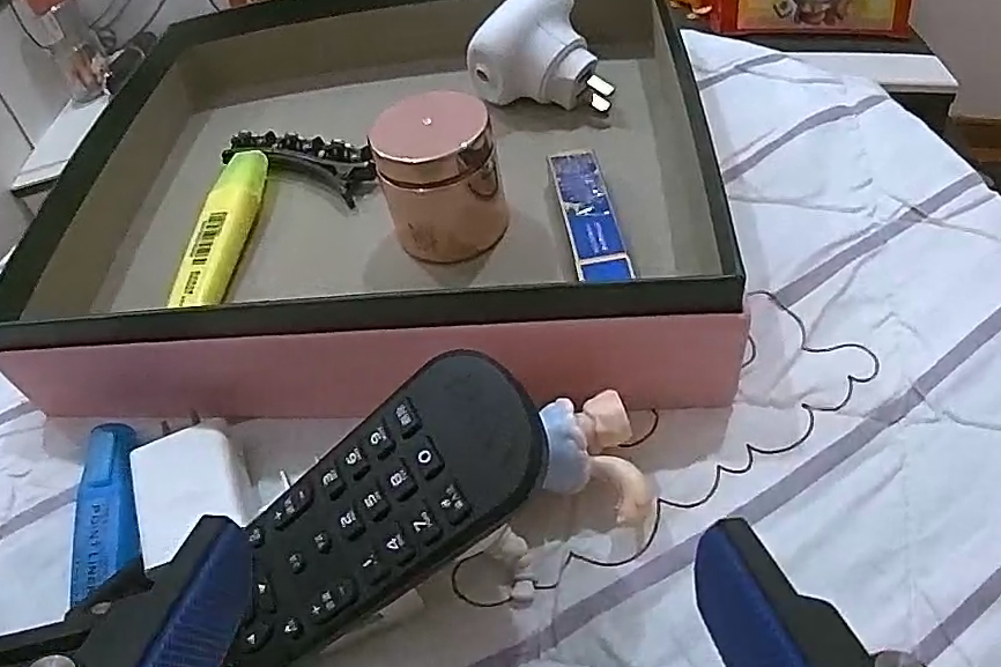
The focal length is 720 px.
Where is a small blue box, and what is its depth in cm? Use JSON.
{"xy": [591, 217], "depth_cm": 26.2}
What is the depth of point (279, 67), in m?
0.388
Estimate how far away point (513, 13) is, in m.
0.307
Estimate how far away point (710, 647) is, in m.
0.177
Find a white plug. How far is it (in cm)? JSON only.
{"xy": [535, 45], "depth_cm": 30.6}
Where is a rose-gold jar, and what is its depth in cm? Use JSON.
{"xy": [440, 183], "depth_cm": 24.9}
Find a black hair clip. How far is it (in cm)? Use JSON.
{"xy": [310, 155], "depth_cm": 32.6}
